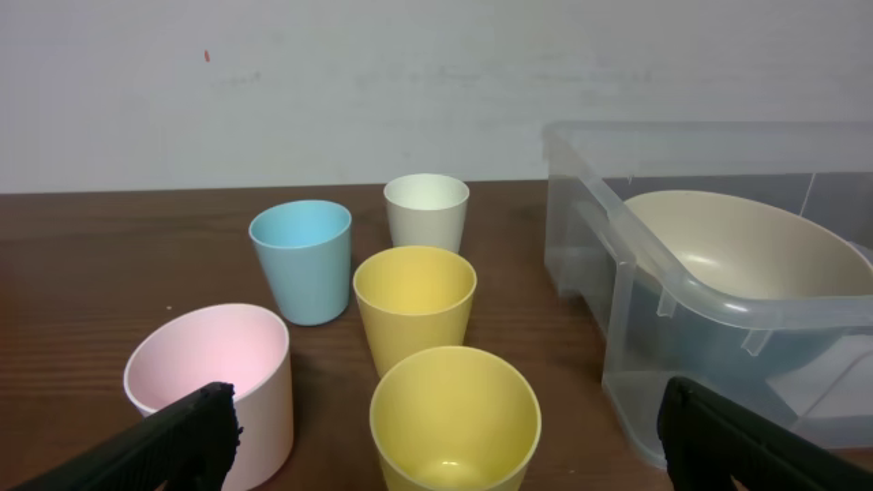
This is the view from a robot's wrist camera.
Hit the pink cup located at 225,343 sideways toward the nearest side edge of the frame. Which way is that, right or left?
Left.

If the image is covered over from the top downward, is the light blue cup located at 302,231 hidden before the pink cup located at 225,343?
Yes.

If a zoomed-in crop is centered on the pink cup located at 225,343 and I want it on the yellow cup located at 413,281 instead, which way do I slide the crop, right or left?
Right.

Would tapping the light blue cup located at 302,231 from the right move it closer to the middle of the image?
No.

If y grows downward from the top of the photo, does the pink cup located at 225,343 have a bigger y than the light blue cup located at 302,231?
Yes.

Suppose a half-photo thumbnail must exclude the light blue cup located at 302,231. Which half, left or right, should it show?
Right.

